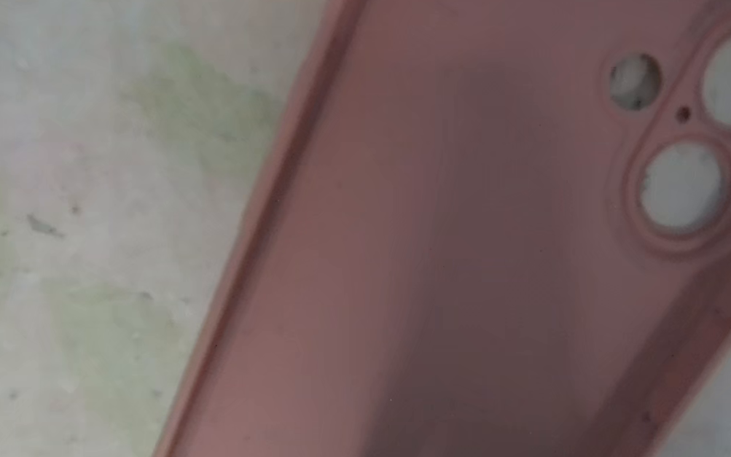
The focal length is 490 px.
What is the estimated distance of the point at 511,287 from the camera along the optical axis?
0.263ft

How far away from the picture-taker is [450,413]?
88 millimetres

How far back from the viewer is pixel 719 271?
73 millimetres

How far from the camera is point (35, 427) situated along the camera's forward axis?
0.348 ft

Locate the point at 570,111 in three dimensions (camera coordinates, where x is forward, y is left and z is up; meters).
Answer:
(0.072, -0.032, 0.017)

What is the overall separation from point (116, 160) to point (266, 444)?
5.3 cm

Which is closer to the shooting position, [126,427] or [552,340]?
[552,340]

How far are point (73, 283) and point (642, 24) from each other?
10.2 cm

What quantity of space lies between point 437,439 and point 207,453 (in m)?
0.044

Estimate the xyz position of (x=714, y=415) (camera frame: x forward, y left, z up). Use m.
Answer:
(0.082, -0.067, -0.034)

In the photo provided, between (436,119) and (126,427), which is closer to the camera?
(436,119)

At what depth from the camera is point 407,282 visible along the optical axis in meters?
0.084

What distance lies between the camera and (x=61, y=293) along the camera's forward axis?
0.322 ft

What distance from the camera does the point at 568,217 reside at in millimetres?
76

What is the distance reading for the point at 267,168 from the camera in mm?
84

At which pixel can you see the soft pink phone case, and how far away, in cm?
[477, 172], 7.7 cm

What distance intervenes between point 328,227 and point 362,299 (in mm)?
13
